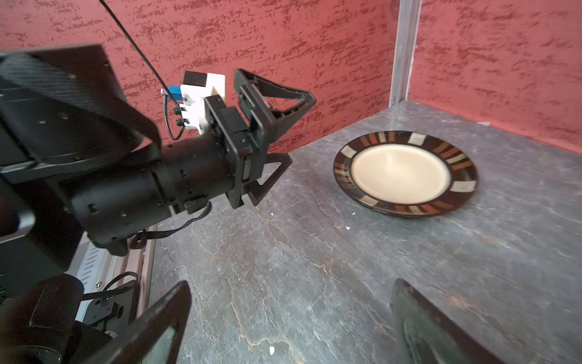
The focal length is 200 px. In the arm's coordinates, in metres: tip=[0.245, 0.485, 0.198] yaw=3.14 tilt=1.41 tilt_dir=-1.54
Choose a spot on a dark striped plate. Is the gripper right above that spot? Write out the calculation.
Dark striped plate: at (459, 191)
Spot straight below the gripper: below the image
Offset right in the image ≈ 0.235 m
Offset up in the image ≈ 0.184 m
Image right, in the arm's axes = (cos(yaw), sin(yaw)) = (cos(3.14), sin(3.14)) = (-1.000, 0.002)
Image up, in the arm's axes = (-sin(yaw), cos(yaw)) = (-0.002, -1.000)
Move = offset right × image right + offset up × image up = 0.235 × (-1.000, 0.002) + 0.184 × (-0.002, -1.000) = (-0.235, -0.184) m
New position = tip + move = (0.245, 0.485) + (-0.235, -0.184) = (0.010, 0.301) m
Distance to move = √((-0.235)² + (-0.184)²) = 0.298 m
Lined up (within 0.02 m)? 0.298 ≥ 0.02, so no
